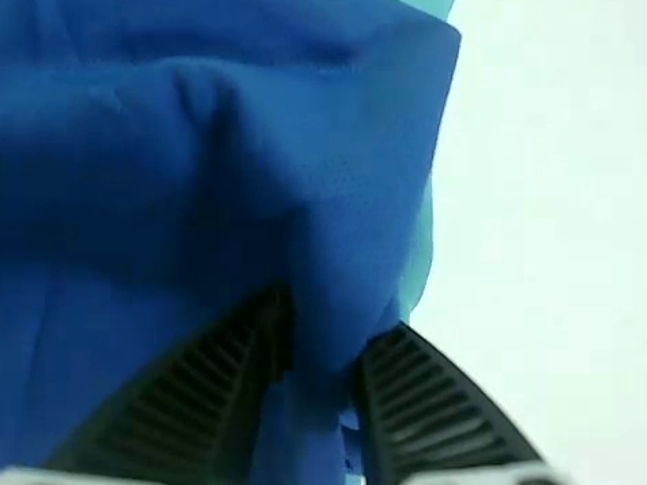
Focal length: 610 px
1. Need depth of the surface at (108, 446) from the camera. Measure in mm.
88mm.
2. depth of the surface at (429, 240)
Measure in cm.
21cm.
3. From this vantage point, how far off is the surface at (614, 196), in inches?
9in.
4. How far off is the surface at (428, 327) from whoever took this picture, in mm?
213mm.
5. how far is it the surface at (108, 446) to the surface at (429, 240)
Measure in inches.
6in.
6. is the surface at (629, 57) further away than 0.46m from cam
No.
